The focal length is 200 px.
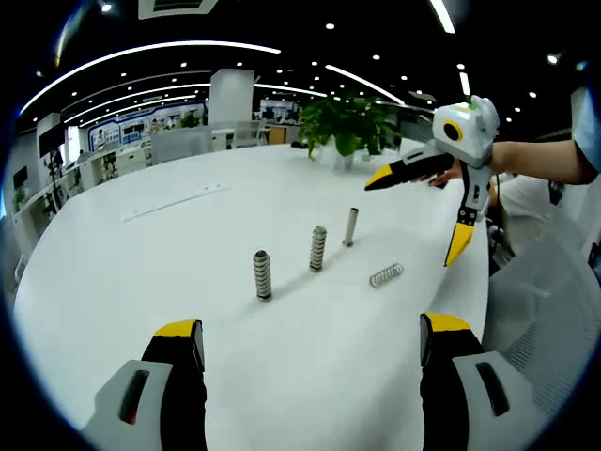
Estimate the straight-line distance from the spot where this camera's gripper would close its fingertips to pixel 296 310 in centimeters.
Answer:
8.4

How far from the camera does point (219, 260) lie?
0.246m

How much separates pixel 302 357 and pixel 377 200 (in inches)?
16.32

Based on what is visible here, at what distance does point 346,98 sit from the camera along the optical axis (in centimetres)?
56.3

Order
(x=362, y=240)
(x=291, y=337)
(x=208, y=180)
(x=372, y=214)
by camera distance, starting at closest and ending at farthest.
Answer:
(x=291, y=337)
(x=362, y=240)
(x=372, y=214)
(x=208, y=180)

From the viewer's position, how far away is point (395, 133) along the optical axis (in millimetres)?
590

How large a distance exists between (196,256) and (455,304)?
36.1cm

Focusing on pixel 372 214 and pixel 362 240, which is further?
pixel 372 214

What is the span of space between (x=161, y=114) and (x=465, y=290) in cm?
709.1

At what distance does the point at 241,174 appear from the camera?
582 millimetres

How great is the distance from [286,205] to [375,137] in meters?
0.461

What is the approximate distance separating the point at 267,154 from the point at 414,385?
3.154ft

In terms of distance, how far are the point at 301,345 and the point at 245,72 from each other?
19.268 feet

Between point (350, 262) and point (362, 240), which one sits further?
point (362, 240)

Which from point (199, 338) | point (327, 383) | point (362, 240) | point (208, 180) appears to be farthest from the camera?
point (208, 180)

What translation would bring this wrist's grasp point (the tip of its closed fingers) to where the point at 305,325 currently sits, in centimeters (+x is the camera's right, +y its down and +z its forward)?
(-0.7, 3.5, 6.3)

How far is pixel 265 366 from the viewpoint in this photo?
0.449 ft

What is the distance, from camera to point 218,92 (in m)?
3.850

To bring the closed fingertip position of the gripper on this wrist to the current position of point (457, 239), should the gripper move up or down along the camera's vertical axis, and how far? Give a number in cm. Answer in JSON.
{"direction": "up", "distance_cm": 4.8}

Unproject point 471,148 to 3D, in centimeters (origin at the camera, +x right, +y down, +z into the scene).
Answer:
(18.4, -9.0, 15.6)

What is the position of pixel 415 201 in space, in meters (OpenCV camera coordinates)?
(0.305, -0.079, 0.514)

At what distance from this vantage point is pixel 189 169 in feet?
2.070

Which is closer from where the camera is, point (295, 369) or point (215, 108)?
point (295, 369)

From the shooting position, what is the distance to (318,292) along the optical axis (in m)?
0.218

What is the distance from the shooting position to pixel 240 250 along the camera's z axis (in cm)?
27.0

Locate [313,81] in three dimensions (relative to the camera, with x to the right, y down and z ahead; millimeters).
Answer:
(124, -4662, 5068)

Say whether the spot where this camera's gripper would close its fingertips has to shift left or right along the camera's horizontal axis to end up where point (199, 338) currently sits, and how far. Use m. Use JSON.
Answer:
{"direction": "left", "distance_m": 0.064}
